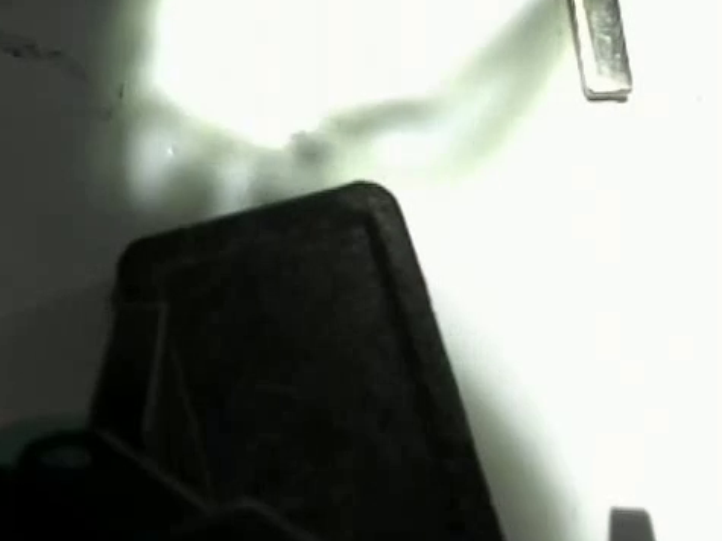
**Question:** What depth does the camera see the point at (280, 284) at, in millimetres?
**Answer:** 198 millimetres

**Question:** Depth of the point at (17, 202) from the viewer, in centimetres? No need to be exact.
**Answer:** 21 centimetres

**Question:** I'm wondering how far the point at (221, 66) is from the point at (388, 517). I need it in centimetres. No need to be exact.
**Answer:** 10 centimetres

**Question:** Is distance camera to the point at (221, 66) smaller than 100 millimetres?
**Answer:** no

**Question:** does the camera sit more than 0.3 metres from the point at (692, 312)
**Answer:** no

